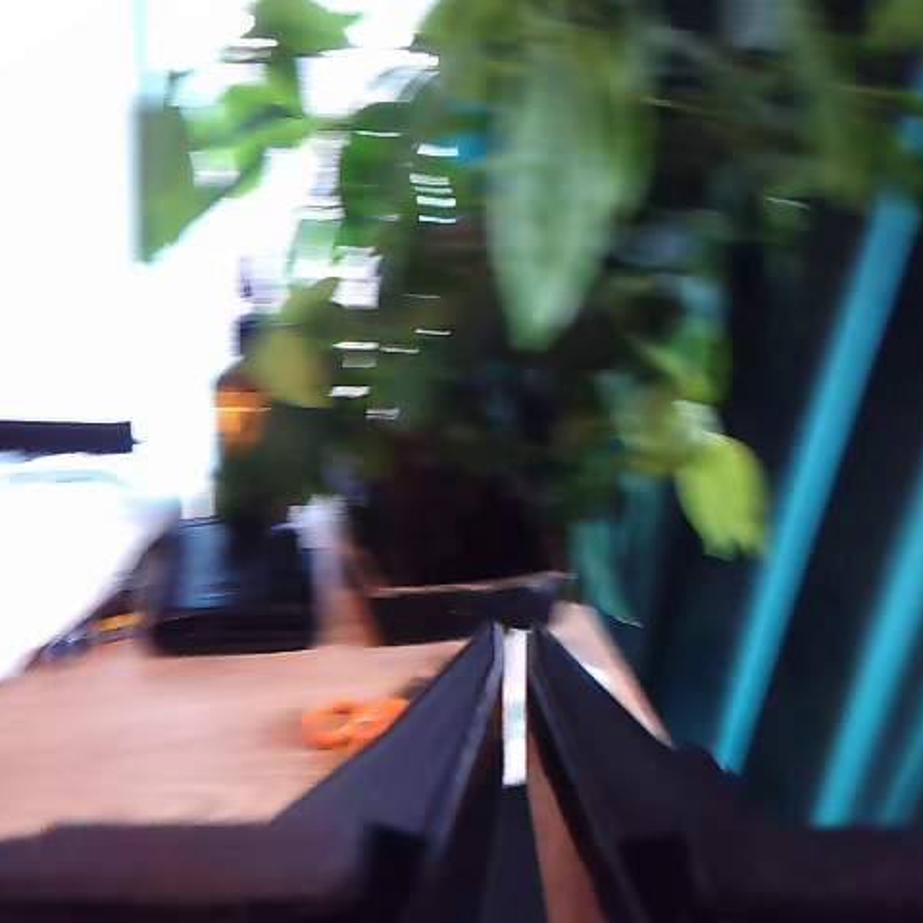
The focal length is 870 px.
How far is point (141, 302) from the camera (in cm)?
43.4
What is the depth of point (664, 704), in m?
0.771
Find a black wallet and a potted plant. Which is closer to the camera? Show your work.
Black wallet: at (227, 591), depth: about 50.0 cm
Potted plant: at (556, 191), depth: about 25.5 cm
Depths: 25.5 < 50.0
Answer: potted plant
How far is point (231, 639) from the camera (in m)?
0.490
